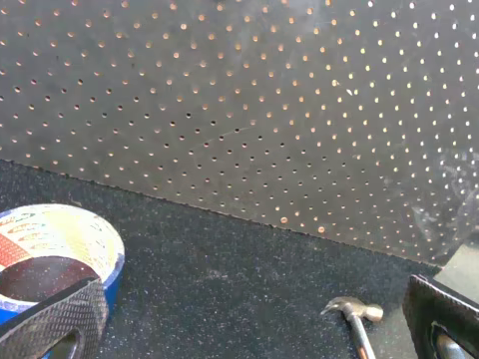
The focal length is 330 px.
The approach-axis offset between the TCP and the hammer near column 355, row 318 is 0.134 m.
The forward distance from the fingertips along the tool axis to the blue tape roll near column 38, row 264 is 0.111 m.
To be in line with the blue tape roll near column 38, row 264, the fingertips should slide 0.168 m to the left.
From the hand's current position, the hammer near column 355, row 318 is to the right.
In the gripper frame, the vertical correction needed to align with the hammer near column 355, row 318 is 0.180 m down.
